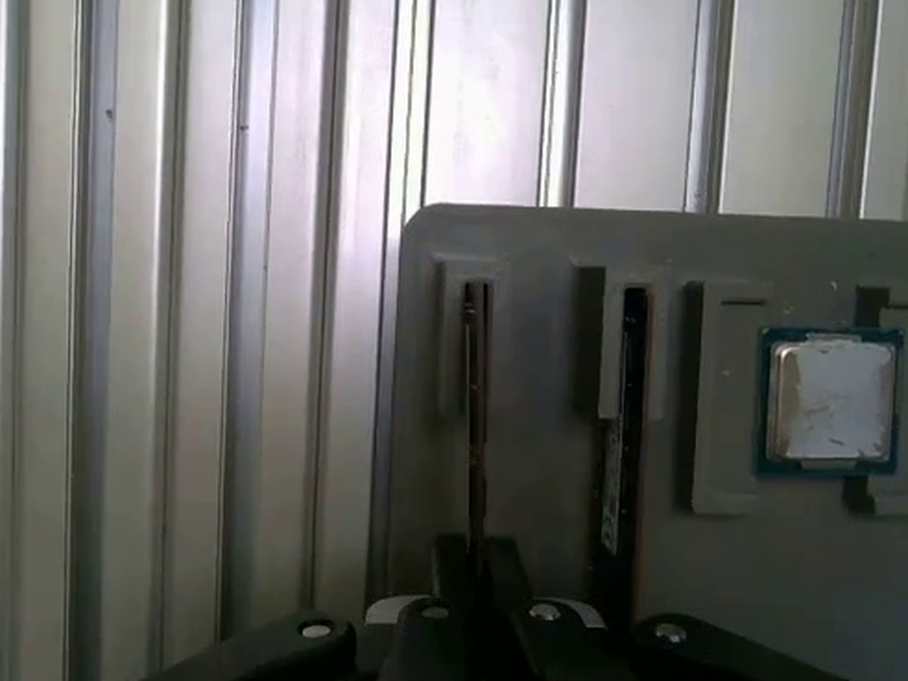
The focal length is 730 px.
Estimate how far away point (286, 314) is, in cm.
18.7
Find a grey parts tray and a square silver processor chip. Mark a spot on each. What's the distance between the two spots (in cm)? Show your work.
Grey parts tray: pixel (866, 574), depth ≈ 18.9 cm
Square silver processor chip: pixel (833, 381), depth ≈ 17.4 cm
Offset in the image plane ≈ 5.5 cm
Depth offset = 18.9 − 17.4 = 1.5 cm
Total distance = √(offset in the image plane² + depth offset²) = √(5.5² + 1.5²) = 5.7 cm
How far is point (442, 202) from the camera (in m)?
0.187
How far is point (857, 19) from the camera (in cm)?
18.9
